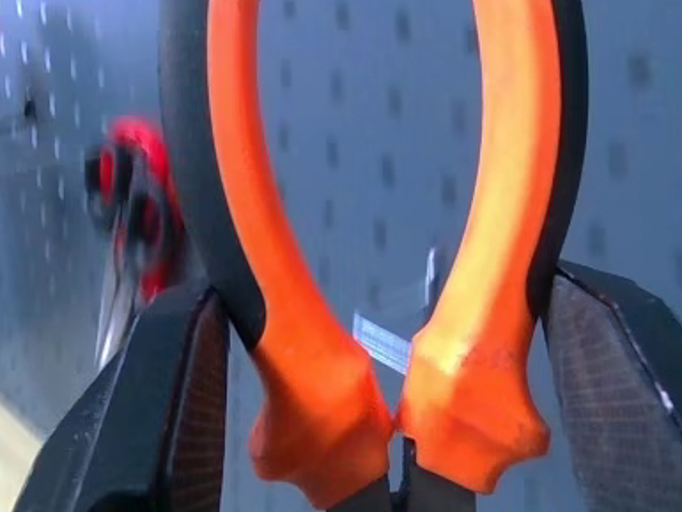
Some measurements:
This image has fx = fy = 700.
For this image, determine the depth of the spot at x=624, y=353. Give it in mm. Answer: About 76 millimetres from the camera.
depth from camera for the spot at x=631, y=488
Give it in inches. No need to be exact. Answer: Approximately 3 inches.
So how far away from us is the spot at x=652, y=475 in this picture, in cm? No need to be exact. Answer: It's 7 centimetres away.
